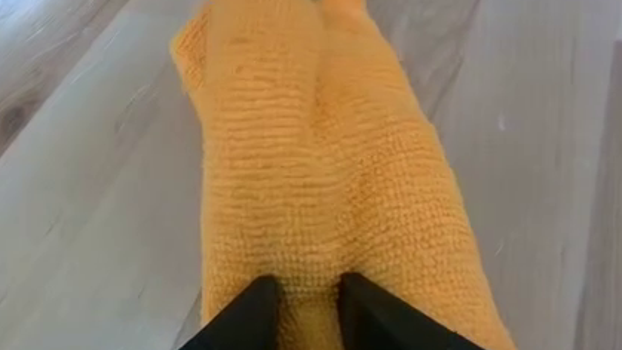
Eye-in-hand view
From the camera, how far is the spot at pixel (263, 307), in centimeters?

Its depth is about 8.5 cm.

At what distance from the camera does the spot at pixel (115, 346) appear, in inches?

It's about 4.4 in away.

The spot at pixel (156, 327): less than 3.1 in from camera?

no

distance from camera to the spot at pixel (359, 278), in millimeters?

Roughly 103 mm from the viewpoint.

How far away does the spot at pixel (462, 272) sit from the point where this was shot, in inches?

It's about 4.0 in away.

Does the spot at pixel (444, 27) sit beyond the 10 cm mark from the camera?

yes

